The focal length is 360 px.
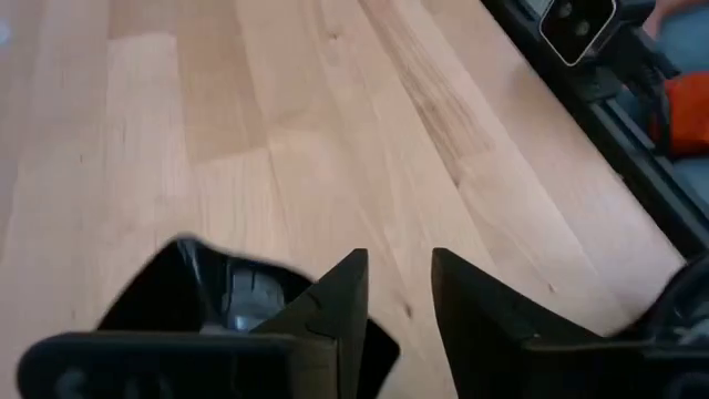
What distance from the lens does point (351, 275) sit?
0.282 feet

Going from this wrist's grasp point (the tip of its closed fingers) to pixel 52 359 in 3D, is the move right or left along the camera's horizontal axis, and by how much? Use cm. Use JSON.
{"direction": "left", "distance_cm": 4.0}

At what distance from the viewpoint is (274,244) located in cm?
18.2

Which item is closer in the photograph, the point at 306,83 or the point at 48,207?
the point at 48,207

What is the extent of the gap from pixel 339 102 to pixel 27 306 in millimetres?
193

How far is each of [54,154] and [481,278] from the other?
246 millimetres

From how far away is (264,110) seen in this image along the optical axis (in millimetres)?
228

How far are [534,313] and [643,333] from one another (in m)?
0.093

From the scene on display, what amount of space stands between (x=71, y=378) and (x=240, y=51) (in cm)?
26.1

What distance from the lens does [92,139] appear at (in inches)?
8.45

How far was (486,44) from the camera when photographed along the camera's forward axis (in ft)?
0.862

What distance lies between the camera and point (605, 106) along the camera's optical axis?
8.94 inches

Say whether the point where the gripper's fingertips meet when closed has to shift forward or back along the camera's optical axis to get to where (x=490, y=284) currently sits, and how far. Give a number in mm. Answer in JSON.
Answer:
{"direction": "back", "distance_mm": 28}

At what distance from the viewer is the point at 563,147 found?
0.215 metres

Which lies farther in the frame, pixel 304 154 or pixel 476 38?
pixel 476 38

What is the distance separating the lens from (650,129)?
0.710 feet

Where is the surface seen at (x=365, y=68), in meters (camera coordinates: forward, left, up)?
(0.249, -0.005, 0.094)

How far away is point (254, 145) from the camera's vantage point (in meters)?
0.214

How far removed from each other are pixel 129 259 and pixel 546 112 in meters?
0.256

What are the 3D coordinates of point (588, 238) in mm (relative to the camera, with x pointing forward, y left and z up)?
(185, -120, -18)

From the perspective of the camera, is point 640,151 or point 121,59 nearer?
point 640,151

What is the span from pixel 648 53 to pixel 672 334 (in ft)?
0.556

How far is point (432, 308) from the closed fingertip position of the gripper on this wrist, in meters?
0.068

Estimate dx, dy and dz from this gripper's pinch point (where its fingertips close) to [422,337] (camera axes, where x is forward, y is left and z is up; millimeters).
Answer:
(50, -19, -41)

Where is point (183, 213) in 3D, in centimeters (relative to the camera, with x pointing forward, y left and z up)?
(19.0, 9.3, -0.5)
